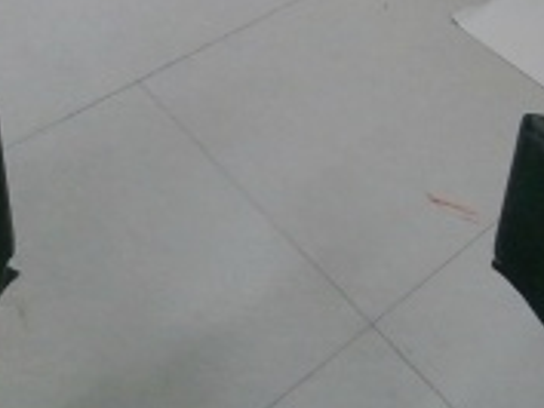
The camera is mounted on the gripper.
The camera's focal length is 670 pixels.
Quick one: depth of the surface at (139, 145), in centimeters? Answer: I'd say 17.0 centimeters.
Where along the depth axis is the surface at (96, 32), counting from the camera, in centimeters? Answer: It's about 19.1 centimeters away.
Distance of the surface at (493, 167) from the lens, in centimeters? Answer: It's 18.3 centimeters away.
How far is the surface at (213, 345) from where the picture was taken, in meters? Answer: I'd say 0.142 meters.
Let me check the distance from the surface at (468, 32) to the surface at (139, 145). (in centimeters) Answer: Somewhere around 11.0 centimeters.
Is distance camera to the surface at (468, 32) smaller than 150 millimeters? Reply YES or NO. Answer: NO
